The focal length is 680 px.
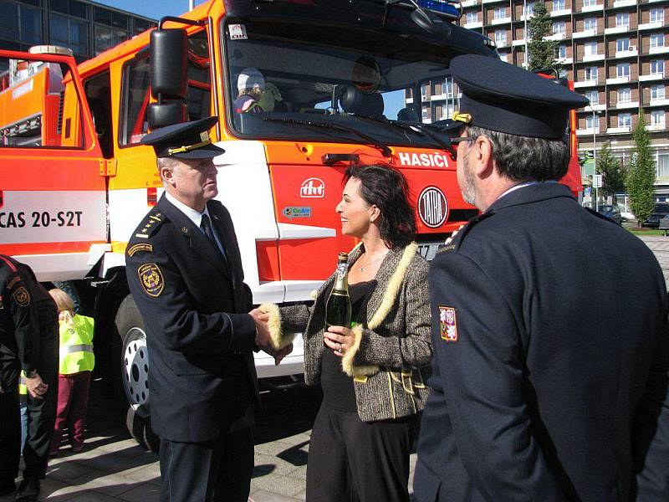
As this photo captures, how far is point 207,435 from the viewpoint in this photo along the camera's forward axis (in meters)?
2.69

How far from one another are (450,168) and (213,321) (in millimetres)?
2785

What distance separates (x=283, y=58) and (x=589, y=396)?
366 centimetres

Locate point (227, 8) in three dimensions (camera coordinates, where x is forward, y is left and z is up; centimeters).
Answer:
(441, 69, 157)

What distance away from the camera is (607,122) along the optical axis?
261 feet

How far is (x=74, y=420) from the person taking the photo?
5246 millimetres

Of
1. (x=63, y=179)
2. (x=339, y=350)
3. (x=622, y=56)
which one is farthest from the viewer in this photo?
(x=622, y=56)

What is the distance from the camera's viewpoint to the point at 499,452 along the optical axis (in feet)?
4.57

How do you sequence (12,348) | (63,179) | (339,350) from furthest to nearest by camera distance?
(63,179) → (12,348) → (339,350)

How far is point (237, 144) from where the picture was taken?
4230 mm

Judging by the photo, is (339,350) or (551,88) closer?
(551,88)

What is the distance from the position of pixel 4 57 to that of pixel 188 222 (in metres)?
3.58

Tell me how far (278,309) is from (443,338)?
5.32ft

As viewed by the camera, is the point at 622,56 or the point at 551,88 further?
the point at 622,56

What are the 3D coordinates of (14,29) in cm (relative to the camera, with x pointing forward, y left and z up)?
(3409, 1600, 1106)

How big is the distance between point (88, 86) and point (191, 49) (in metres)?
1.95

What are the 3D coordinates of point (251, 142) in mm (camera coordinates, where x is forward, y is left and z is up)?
(4246, 518, 675)

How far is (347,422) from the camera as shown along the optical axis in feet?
9.30

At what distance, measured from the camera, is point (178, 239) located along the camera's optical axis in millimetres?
2746

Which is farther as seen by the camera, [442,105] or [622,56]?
[622,56]

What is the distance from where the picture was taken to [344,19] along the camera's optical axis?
4.77 meters

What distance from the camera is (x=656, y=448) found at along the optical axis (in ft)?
5.35

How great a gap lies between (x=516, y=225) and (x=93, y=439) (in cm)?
484
